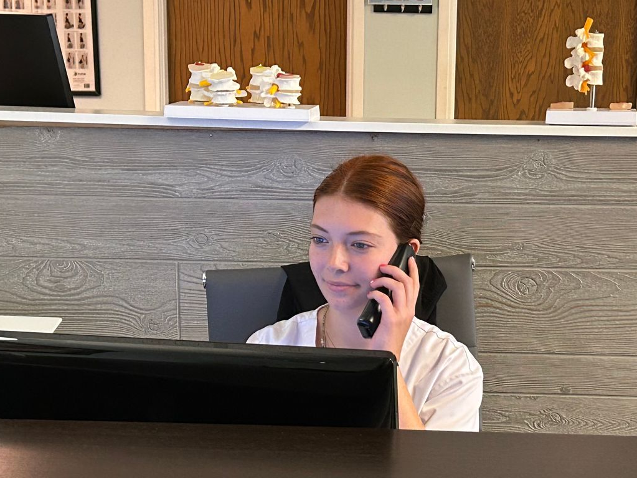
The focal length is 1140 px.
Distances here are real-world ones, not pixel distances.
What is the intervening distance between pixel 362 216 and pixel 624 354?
1.06 metres

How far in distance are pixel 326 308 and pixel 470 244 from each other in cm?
78

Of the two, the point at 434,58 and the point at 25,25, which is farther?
the point at 434,58

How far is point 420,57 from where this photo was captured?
18.4ft

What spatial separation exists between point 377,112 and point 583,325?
3.09 m

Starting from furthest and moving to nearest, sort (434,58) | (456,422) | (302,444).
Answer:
1. (434,58)
2. (456,422)
3. (302,444)

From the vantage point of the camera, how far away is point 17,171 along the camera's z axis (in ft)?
9.39

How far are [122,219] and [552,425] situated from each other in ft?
3.86

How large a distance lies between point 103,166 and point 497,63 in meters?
3.20

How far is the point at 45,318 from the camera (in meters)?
2.78

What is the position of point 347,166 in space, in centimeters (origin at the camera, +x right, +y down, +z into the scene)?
(5, -13, 205)

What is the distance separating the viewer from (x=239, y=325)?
2280mm

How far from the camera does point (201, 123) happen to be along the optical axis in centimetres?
275

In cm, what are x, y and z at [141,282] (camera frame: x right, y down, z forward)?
(-44, 11, 285)

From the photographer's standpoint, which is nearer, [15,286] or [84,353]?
[84,353]

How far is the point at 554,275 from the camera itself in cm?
273

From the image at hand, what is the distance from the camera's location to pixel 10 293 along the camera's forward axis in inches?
114

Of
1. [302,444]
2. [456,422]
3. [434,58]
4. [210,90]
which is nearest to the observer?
[302,444]

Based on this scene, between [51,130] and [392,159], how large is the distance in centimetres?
111

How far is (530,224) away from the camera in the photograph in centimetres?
272

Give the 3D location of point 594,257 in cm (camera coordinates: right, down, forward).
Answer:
(67, 4, 272)

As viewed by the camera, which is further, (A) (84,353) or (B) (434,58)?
(B) (434,58)

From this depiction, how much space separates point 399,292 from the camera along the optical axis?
1862 mm
